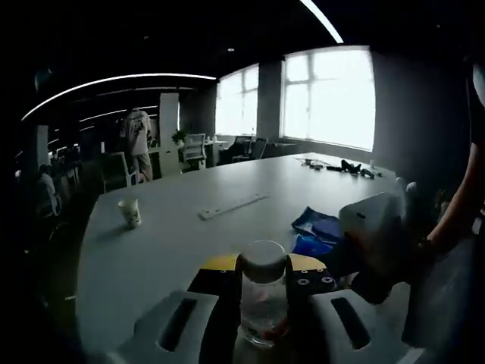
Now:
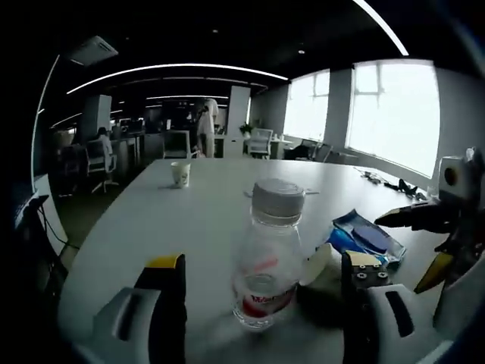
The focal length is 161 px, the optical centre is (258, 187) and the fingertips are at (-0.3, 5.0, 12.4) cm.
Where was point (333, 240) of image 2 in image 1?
[300, 246]
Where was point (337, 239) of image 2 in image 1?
[303, 244]
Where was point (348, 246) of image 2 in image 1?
[316, 247]
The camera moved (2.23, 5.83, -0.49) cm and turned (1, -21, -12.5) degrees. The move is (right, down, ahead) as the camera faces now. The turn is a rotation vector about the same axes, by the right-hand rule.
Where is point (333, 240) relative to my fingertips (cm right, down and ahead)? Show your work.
Same point in image 1: (300, 246)
Lens distortion: significant, but it mostly cancels in the depth
With the camera's turn undone = (300, 246) rotated by (-1, 21, 12.5) degrees = (355, 276)
Parallax in y = 276 − 240 = 36 px
Pixels from centre = 276 − 187 = 89 px
Depth = (focal length × move down − pixels from centre × move ahead) ÷ parallax = (161 × 5.83 − 89 × (-0.49)) ÷ 36 = (938.63 − (-43.61)) ÷ 36 = 982.24 ÷ 36 = 27.3 cm
Right of the camera ≈ 14.4 cm
Down from the camera ≈ 10.3 cm
Offset = (right, down, depth) − fingertips = (14.4, 10.3, 27.3) − (-0.3, 5.0, 12.4) = (14.7, 5.3, 14.9) cm
Between the fingers? no
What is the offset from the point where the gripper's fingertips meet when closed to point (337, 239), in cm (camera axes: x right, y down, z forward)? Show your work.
Same point in image 1: (303, 244)
Lens distortion: significant, but it mostly cancels in the depth
With the camera's turn undone = (303, 244) rotated by (-1, 21, 12.5) degrees = (360, 275)
Parallax in y = 275 − 239 = 36 px
Pixels from centre = 275 − 187 = 88 px
Depth = (focal length × move down − pixels from centre × move ahead) ÷ parallax = (161 × 5.83 − 88 × (-0.49)) ÷ 36 = (938.63 − (-43.12)) ÷ 36 = 981.75 ÷ 36 = 27.3 cm
Right of the camera ≈ 15.3 cm
Down from the camera ≈ 10.0 cm
Offset = (right, down, depth) − fingertips = (15.3, 10.0, 27.3) − (-0.3, 5.0, 12.4) = (15.6, 5.0, 14.9) cm
Between the fingers? no
